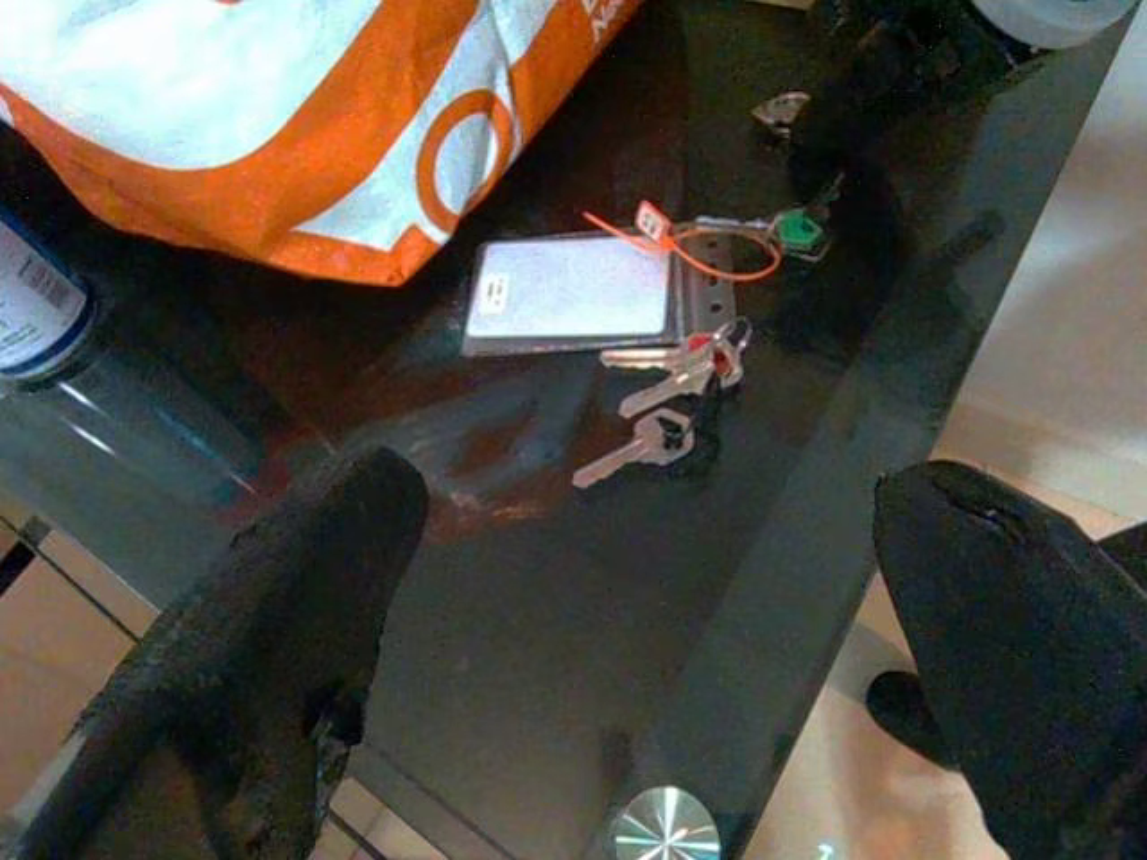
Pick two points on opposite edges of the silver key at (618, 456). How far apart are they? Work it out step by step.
Real size: about 4.5 cm
Edges: (573, 477), (690, 425)
Size in pixels = sqrt((690 - 573)^2 + (477 - 425)^2) = 128 px
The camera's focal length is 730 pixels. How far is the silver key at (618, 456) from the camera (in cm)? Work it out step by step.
Depth = focal length * real size / size in pixels = 730 * 4.5 / 128 = 25.7 cm
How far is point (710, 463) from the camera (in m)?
0.25
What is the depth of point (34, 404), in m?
0.33
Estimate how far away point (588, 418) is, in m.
0.27
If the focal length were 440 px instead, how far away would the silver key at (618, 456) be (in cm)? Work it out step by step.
Depth = focal length * real size / size in pixels = 440 * 4.5 / 128 = 15.5 cm
